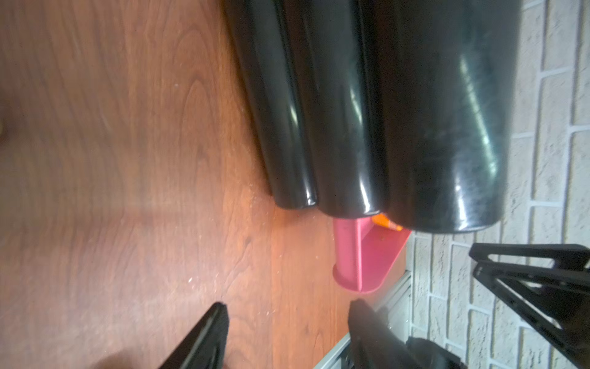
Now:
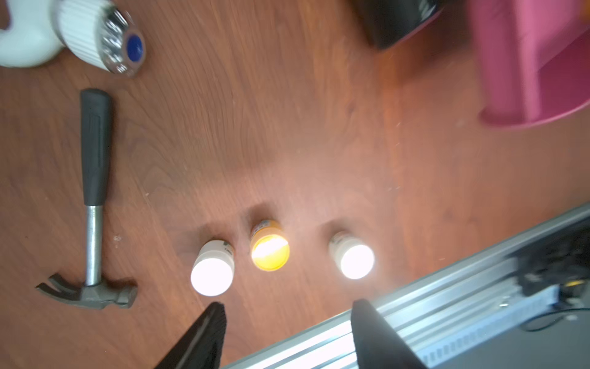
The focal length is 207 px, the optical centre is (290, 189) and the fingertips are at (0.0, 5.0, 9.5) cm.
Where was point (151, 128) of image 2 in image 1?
out of view
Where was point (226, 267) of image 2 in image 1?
out of view
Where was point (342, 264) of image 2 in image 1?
out of view
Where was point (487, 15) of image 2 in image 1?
[342, 226]
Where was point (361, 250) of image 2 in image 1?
out of view
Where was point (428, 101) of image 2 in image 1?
[300, 240]
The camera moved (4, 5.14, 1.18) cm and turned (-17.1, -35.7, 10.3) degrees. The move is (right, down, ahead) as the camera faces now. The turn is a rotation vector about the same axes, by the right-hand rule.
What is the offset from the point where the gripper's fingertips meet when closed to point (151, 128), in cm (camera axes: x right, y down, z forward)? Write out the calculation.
Same point in image 1: out of view, so can't triangulate
Depth: about 16.9 cm
Right of the camera: about -11.4 cm
Down from the camera: about -4.7 cm
From the fingertips = (right, down, depth) - fingertips = (-11.4, -4.7, 16.9) - (0.0, 5.0, 9.5) = (-11.4, -9.7, 7.4) cm
Is that point where the fingertips would close? no
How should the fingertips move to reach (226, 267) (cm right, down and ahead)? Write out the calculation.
Same point in image 1: out of view, so can't triangulate
Depth: about 16.9 cm
Right of the camera: about -5.3 cm
Down from the camera: about 6.0 cm
From the fingertips = (right, down, depth) - fingertips = (-5.3, 6.0, 16.9) - (0.0, 5.0, 9.5) = (-5.3, 1.0, 7.4) cm
Is that point where the fingertips would close? no
